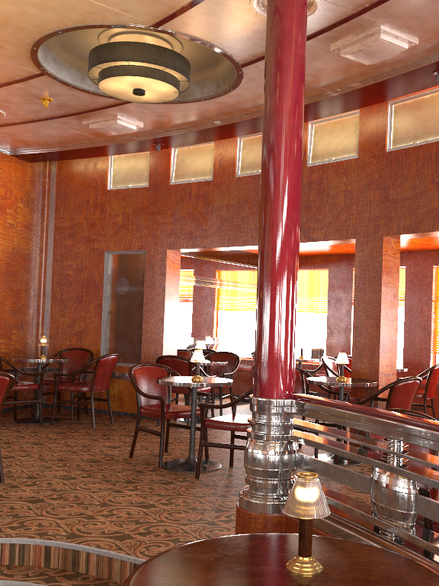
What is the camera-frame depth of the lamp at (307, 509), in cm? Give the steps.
Opposite edges: (306, 471), (306, 578)
Physical span parallel to the image plane ≈ 28.7 cm
Apparent span = 578 - 471 = 107 px
Focal length ≈ 680 px
Distance = focal length × physical span / apparent span = 680 × 28.7 / 107 = 182.4 cm
